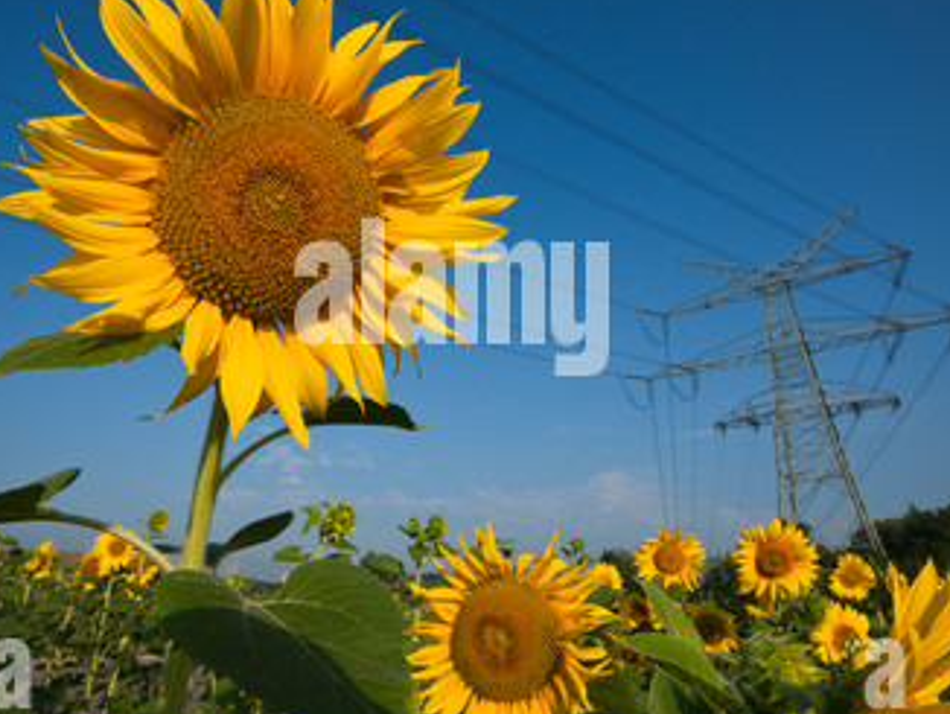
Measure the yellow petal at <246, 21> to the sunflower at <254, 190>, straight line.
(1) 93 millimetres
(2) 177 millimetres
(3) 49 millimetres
1
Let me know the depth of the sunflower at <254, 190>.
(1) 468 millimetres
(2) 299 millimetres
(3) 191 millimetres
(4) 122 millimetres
1
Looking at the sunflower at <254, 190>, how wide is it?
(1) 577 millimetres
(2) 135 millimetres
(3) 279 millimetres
3
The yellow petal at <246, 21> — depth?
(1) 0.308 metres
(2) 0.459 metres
2
